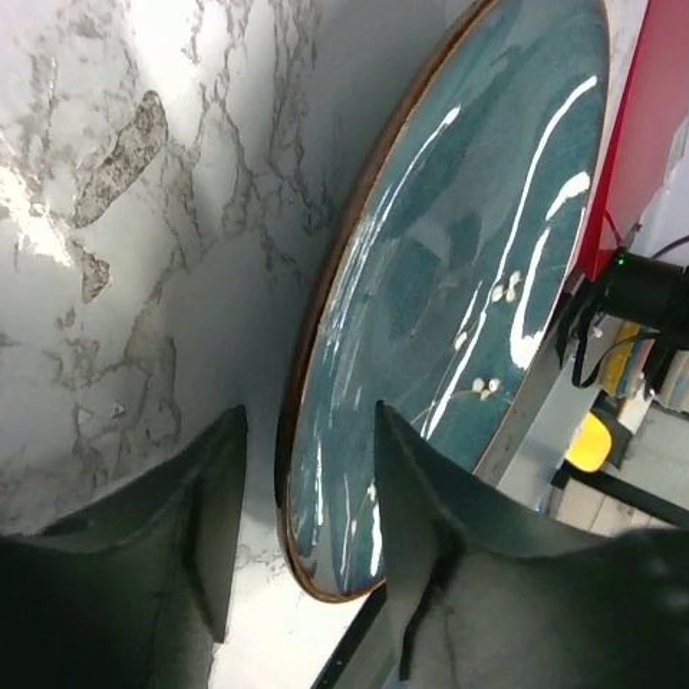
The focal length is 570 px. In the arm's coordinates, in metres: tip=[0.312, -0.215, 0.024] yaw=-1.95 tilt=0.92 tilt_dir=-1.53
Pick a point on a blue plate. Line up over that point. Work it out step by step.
Blue plate: pixel (438, 290)
Going straight down, the gripper lands at: (260, 391)
Gap right in the picture: about 0.091 m
Gap up in the picture: about 0.000 m
Picture right, in the arm's axes = (cos(yaw), sin(yaw)) = (cos(-1.95), sin(-1.95)) = (-0.370, -0.929)
Picture up, in the arm's axes = (-sin(yaw), cos(yaw)) = (0.929, -0.370)
Move = gap right * picture right + gap up * picture up = 0.091 * (-0.370, -0.929) + 0.000 * (0.929, -0.370) = (-0.034, -0.085) m
Goal = tip + move = (0.312, -0.215) + (-0.034, -0.085) = (0.278, -0.300) m
Distance to move = sqrt((-0.034)^2 + (-0.085)^2) = 0.092 m
Lined up to begin with (within 0.02 m)? 0.092 >= 0.02, so no
